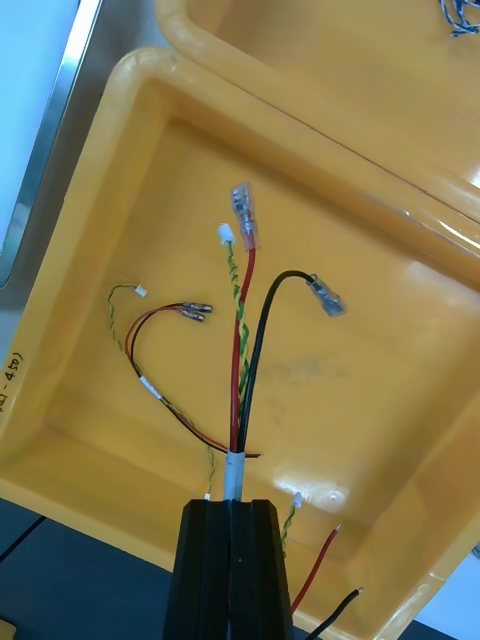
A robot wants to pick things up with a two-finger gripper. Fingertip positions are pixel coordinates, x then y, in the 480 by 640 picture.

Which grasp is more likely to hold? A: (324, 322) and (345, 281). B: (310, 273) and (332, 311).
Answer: A

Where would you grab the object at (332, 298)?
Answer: [[311, 313], [331, 272]]

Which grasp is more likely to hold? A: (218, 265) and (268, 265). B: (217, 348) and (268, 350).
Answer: A

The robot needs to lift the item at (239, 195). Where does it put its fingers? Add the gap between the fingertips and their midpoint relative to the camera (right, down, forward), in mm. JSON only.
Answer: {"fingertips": [[217, 265], [269, 267]], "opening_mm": 35, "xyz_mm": [8, -36, 266]}

